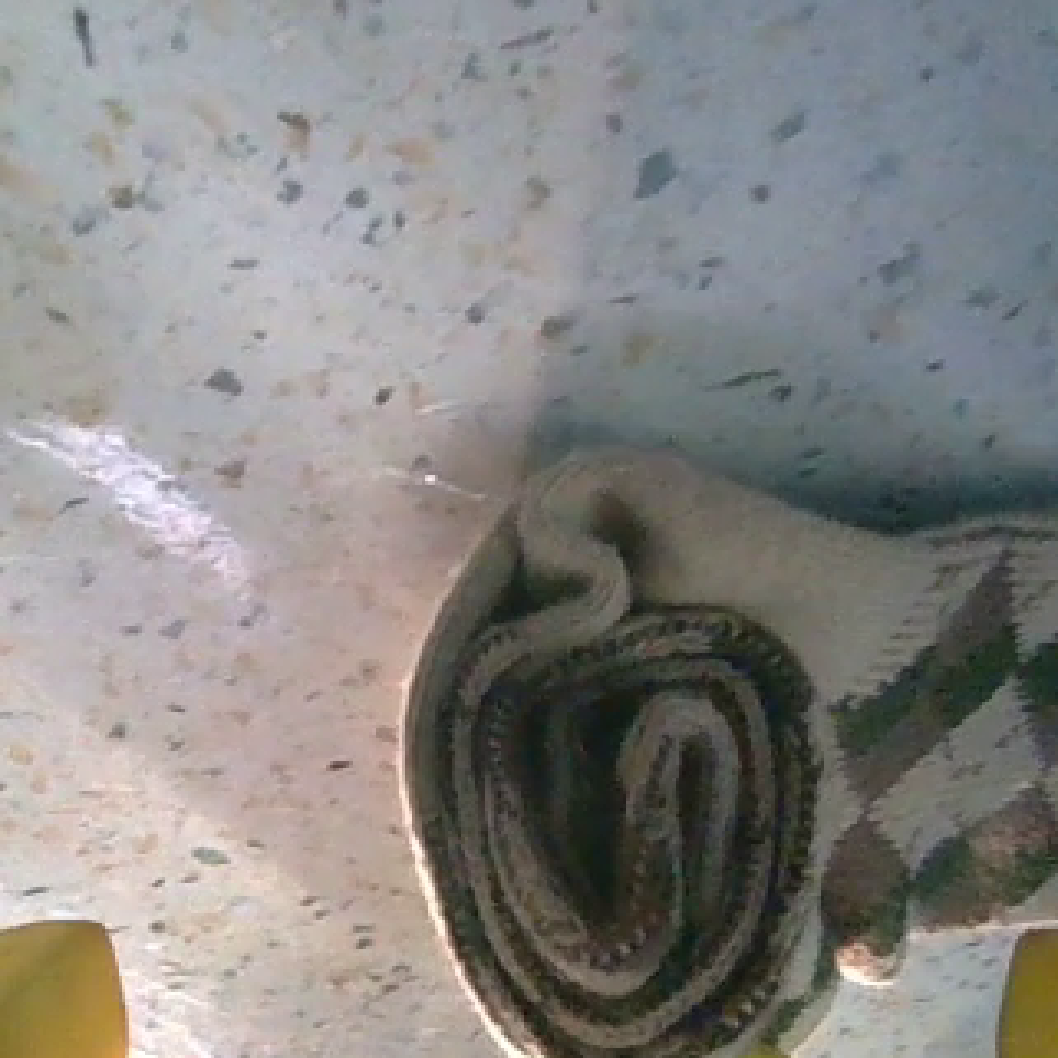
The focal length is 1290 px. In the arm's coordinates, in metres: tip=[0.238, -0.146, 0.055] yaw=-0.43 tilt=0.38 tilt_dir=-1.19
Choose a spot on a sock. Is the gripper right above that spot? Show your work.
Sock: pixel (624, 792)
Where the gripper would land: (447, 634)
Offset right in the picture ≈ 0.014 m
Offset up in the picture ≈ -0.016 m
Picture right, in the arm's axes = (cos(yaw), sin(yaw)) = (cos(-0.43), sin(-0.43)) = (0.909, -0.417)
Picture up, in the arm's axes = (-sin(yaw), cos(yaw)) = (0.417, 0.909)
Move = offset right · picture right + offset up · picture up = 0.014 · (0.909, -0.417) + (-0.016) · (0.417, 0.909) = (0.006, -0.020) m
New position = tip + move = (0.238, -0.146) + (0.006, -0.020) = (0.244, -0.166) m
Distance to move = √(0.006² + (-0.020)²) = 0.021 m
Lined up (within 0.02 m)? 0.021 ≥ 0.02, so no
